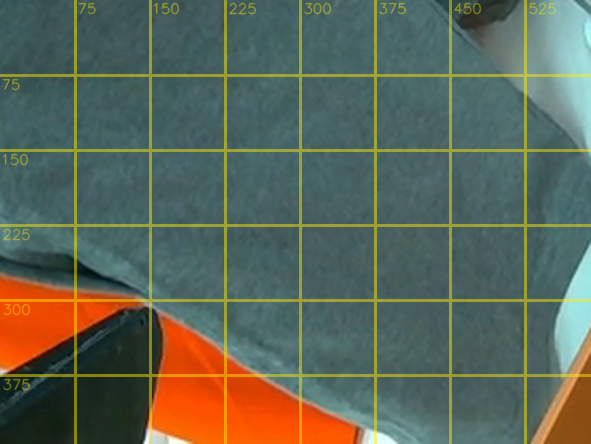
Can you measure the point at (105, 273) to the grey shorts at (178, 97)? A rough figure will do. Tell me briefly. About 0.08m.
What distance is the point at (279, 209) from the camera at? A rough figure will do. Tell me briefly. 0.36m, roughly.
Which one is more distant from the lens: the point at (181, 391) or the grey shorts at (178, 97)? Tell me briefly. The point at (181, 391).
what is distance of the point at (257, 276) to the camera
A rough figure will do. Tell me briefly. Estimated at 0.34m.
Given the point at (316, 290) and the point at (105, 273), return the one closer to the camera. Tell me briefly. It's the point at (105, 273).
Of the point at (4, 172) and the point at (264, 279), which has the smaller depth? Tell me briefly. That's the point at (4, 172).
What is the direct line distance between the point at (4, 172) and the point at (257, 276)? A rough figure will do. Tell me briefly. approx 0.10m
